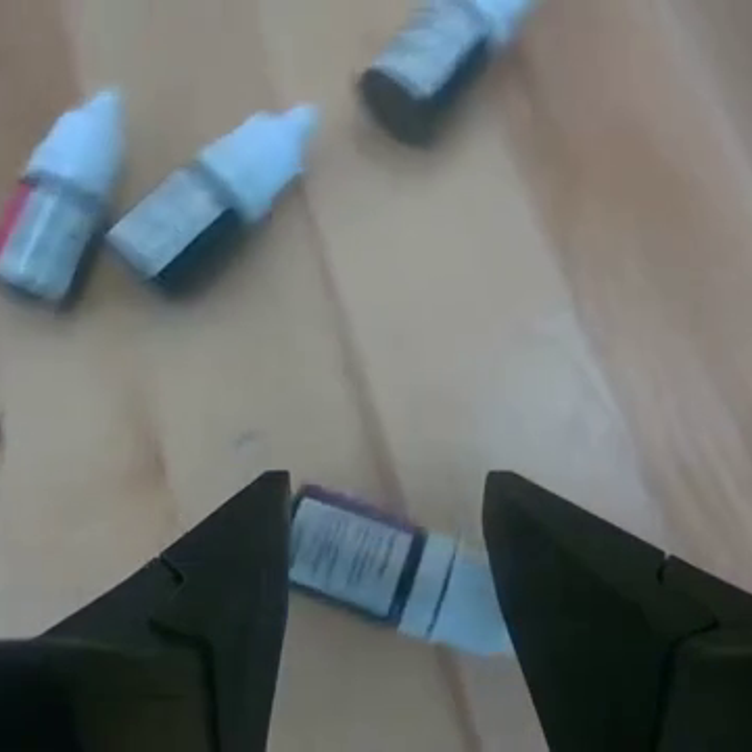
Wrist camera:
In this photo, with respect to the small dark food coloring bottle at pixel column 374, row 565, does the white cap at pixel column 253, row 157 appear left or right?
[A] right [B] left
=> B
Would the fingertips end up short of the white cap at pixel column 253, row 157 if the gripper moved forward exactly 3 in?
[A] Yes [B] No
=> B
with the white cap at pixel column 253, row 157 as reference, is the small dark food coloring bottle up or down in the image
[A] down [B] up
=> A
